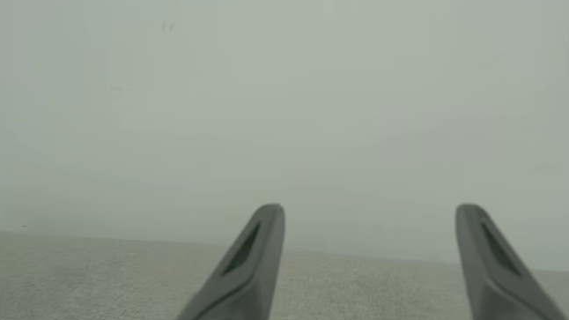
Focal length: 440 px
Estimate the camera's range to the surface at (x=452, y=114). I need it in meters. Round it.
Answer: 0.57 meters
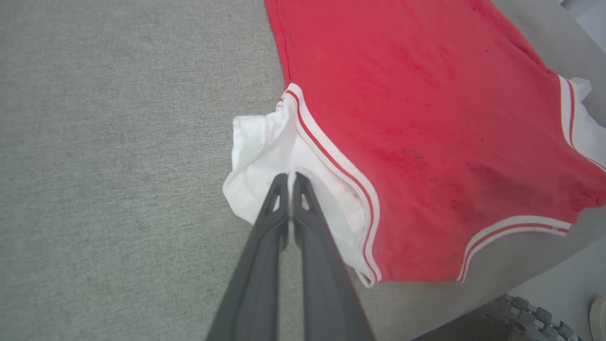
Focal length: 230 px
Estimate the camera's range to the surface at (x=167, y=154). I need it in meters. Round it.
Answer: 0.16 meters
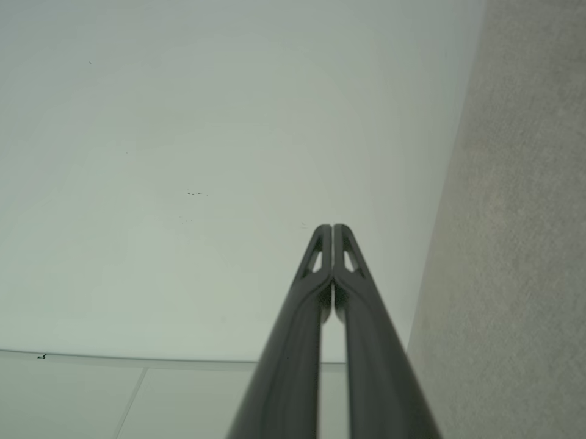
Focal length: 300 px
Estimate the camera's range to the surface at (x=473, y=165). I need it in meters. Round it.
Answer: 0.26 meters
